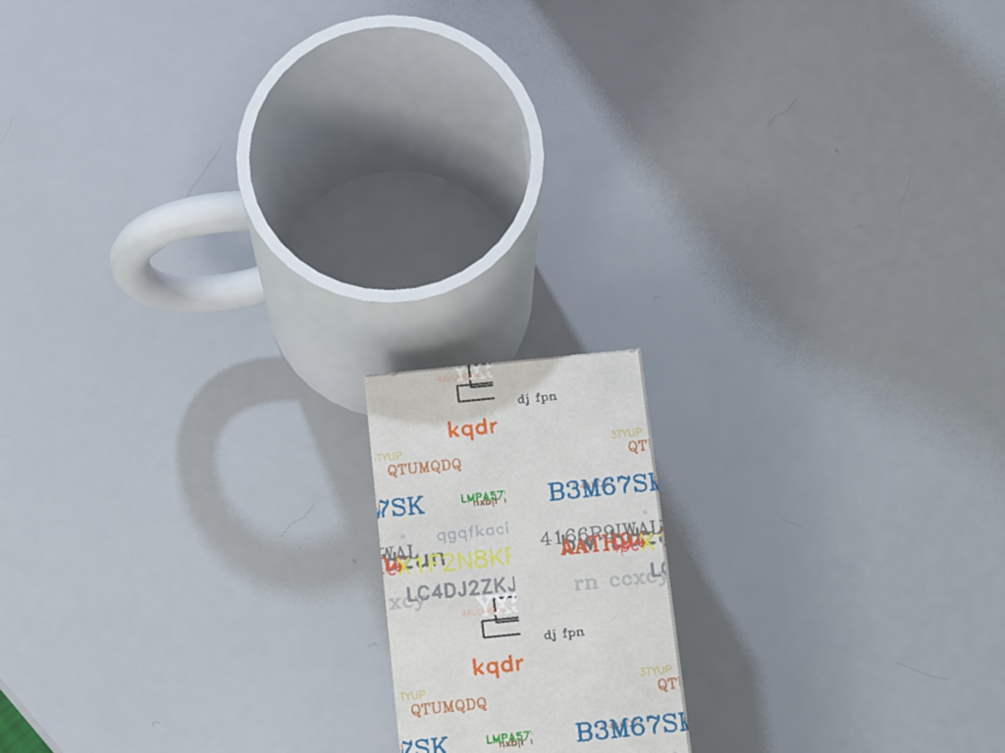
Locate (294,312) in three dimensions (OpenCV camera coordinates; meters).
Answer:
(-0.052, -0.016, 0.677)

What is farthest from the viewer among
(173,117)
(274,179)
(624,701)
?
(173,117)

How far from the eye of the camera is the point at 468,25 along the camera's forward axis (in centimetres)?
77.2

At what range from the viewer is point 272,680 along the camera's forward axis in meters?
0.717

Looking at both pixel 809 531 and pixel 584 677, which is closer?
pixel 584 677

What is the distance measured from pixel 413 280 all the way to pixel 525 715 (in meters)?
0.155

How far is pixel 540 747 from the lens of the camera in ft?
2.086

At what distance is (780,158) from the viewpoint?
2.499ft

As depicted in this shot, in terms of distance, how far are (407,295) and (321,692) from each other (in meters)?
0.132

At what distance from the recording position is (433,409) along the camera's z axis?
65.9 centimetres

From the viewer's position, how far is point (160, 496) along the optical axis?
2.399ft

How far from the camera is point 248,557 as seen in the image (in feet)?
2.385

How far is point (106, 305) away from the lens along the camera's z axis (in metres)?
0.746

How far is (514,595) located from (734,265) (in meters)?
0.149

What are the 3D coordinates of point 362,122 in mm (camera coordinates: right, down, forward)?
(-37, -68, 716)

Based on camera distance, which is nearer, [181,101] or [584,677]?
[584,677]

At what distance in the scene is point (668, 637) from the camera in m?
0.644

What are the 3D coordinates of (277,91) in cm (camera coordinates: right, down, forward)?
(-5.5, -7.0, 66.0)

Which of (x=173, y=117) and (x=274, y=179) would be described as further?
(x=173, y=117)

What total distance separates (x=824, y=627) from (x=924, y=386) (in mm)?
74

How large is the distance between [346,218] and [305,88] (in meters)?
0.080

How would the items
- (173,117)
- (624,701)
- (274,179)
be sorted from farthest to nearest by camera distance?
(173,117), (274,179), (624,701)

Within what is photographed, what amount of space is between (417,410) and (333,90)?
0.089 m
